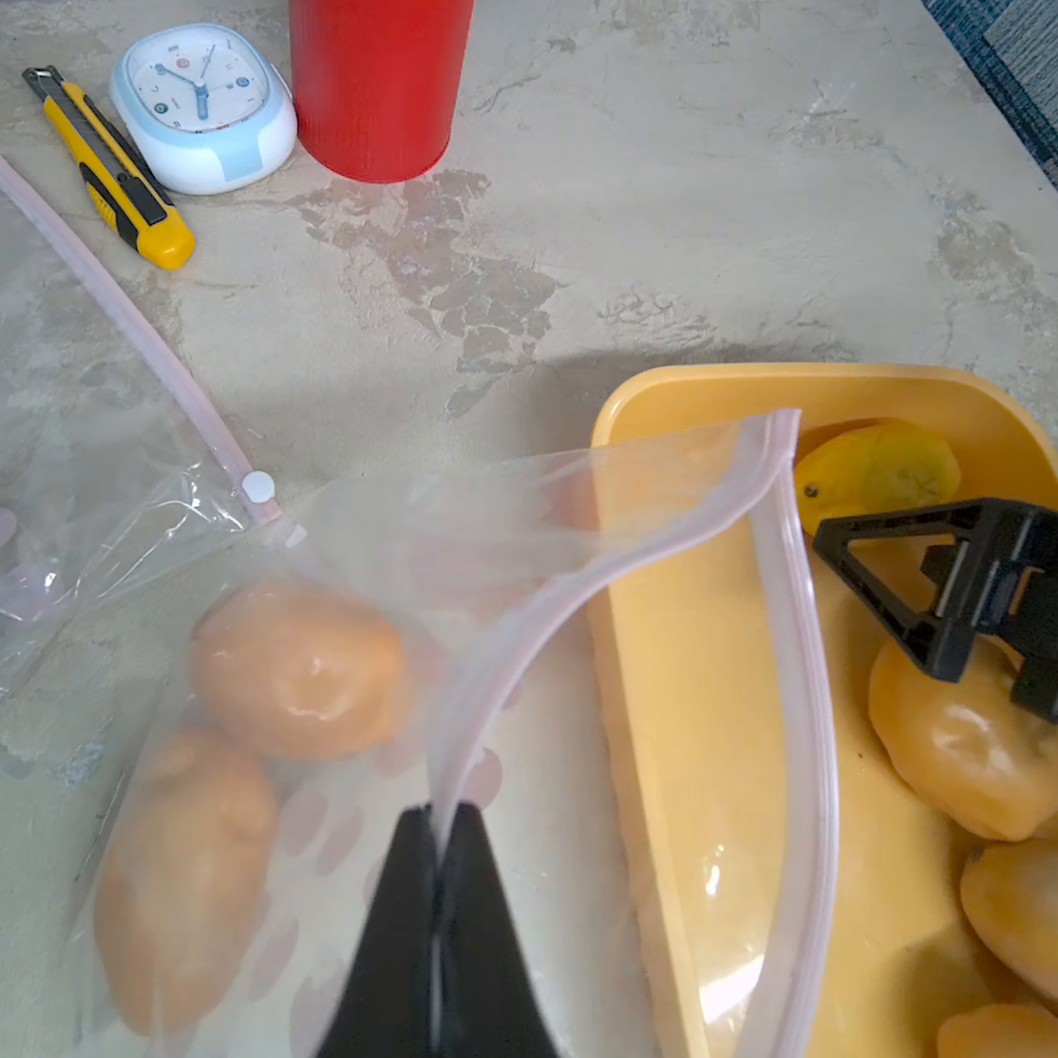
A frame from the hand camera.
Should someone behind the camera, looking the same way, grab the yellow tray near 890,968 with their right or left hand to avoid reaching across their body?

right

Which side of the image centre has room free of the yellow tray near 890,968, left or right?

left

